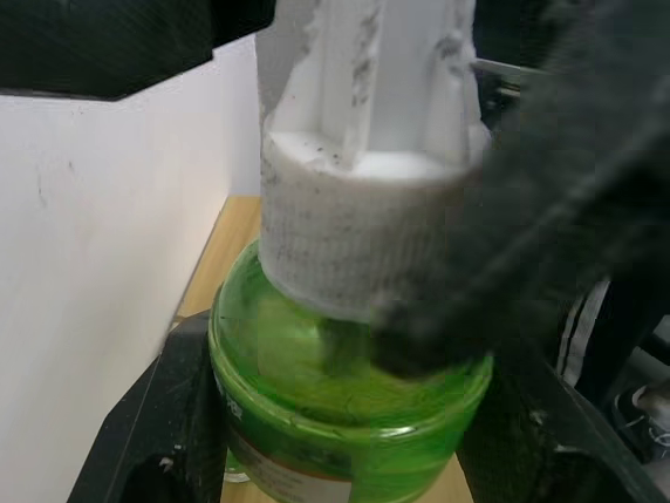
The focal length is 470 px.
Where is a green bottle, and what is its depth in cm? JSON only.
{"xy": [343, 440], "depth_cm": 5.8}
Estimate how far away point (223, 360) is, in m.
0.066
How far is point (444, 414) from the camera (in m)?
0.061
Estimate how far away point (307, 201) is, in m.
0.051
